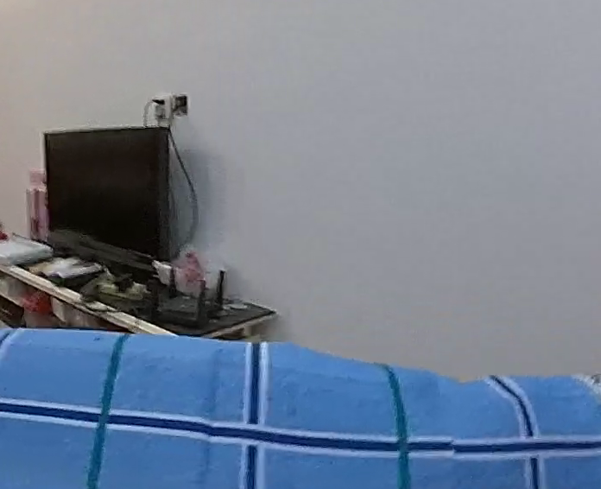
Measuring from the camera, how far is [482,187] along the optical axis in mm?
1191

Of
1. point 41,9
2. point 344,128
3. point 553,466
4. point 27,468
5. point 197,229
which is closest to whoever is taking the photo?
point 27,468

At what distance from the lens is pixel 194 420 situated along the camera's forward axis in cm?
25.5

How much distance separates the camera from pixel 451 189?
48.81 inches

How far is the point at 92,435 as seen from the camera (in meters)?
0.241

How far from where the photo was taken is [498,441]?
257mm

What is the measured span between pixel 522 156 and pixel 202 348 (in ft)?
3.423

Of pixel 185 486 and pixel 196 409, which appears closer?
pixel 185 486

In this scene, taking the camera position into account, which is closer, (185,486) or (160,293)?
(185,486)

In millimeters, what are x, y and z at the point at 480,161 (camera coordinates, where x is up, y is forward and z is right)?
(207, 1187, 422)

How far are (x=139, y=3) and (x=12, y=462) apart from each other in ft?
6.480

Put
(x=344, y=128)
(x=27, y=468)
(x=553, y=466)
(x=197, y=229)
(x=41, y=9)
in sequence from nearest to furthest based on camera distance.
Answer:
(x=27, y=468)
(x=553, y=466)
(x=344, y=128)
(x=197, y=229)
(x=41, y=9)

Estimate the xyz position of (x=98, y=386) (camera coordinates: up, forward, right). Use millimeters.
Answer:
(-75, 262, -109)

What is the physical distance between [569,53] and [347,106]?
600 mm

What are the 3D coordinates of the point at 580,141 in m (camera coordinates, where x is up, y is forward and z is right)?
(0.253, 1.038, 0.617)

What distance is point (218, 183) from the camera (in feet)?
5.522

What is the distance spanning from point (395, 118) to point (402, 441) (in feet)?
3.769

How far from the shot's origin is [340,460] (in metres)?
0.248

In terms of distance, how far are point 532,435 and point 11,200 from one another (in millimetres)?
2966

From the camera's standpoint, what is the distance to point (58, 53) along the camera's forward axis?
2199 millimetres

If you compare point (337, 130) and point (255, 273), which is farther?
point (255, 273)

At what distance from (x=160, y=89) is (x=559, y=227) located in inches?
54.24

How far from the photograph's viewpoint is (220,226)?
169.5cm
